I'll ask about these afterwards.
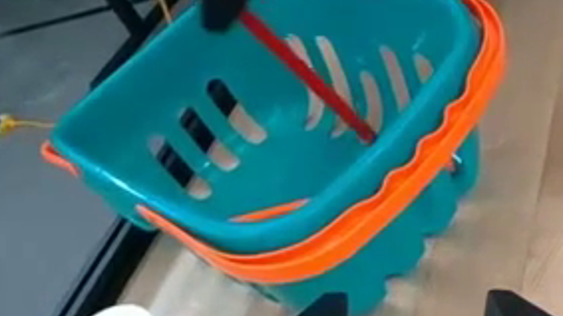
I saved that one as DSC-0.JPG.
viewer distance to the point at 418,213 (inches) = 11.1
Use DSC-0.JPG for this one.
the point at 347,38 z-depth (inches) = 14.8
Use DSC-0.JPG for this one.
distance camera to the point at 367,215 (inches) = 9.1
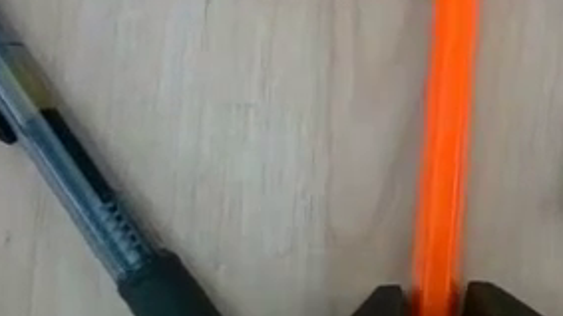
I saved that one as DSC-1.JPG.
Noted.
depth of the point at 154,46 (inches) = 3.8
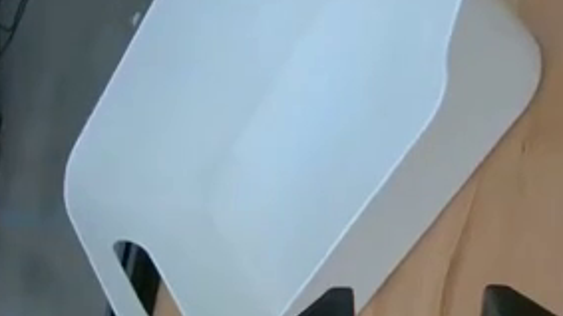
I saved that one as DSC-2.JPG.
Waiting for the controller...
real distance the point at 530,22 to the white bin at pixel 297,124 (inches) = 5.0
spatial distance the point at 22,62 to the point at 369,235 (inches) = 108.8
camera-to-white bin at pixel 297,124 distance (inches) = 13.1
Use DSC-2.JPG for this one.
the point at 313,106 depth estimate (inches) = 13.0
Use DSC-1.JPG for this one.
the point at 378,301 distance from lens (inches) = 3.2
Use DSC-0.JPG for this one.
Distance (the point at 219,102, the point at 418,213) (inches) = 8.1
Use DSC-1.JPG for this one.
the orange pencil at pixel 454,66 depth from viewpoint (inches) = 3.5
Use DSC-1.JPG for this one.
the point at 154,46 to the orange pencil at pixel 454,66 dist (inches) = 1.7
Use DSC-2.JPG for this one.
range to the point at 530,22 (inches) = 10.0
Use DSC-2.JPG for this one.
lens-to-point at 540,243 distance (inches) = 9.2
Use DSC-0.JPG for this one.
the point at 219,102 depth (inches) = 17.7
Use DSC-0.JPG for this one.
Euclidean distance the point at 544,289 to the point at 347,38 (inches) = 7.2
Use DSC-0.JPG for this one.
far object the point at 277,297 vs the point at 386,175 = point at 277,297
